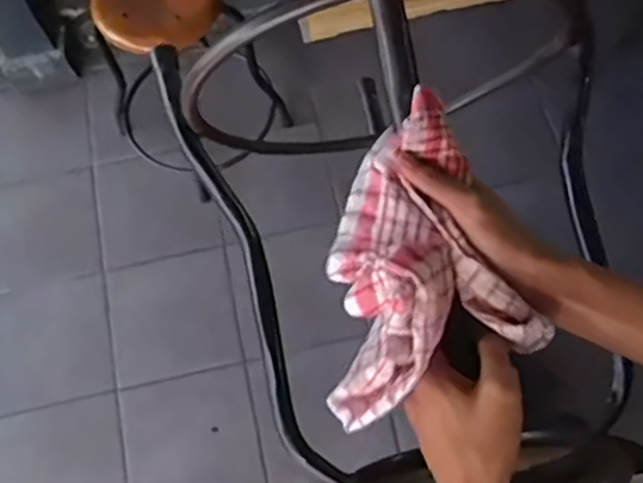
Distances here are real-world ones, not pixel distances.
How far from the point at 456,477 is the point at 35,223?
1441mm

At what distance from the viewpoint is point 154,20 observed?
132.1 cm

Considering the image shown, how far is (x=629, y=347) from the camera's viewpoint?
17.95 inches

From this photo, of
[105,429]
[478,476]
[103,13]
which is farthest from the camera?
[105,429]

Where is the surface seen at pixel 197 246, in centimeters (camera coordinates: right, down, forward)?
(-27.6, 1.1, 154.3)

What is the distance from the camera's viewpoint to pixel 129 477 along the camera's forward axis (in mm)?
1440

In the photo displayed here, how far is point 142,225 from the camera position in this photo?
1589mm

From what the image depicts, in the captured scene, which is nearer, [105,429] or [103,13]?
[103,13]

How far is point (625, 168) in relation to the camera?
1671mm

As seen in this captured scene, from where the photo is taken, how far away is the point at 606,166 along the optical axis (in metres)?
1.68

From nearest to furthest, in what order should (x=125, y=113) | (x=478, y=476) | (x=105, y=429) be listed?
(x=478, y=476) → (x=105, y=429) → (x=125, y=113)

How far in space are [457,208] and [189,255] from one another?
3.803ft

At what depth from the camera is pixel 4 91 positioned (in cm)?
177.5

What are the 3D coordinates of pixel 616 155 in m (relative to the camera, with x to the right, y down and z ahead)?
(0.725, -0.211, 1.669)

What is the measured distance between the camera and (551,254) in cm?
46.3

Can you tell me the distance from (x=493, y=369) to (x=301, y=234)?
1089 millimetres

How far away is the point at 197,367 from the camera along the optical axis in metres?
1.49

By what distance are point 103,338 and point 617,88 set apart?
4.337ft

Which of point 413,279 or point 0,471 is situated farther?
point 0,471

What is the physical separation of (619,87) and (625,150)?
0.505 feet

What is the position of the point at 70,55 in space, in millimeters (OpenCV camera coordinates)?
(-623, -464, 1741)

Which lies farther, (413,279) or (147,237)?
(147,237)

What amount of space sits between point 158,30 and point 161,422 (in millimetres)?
800
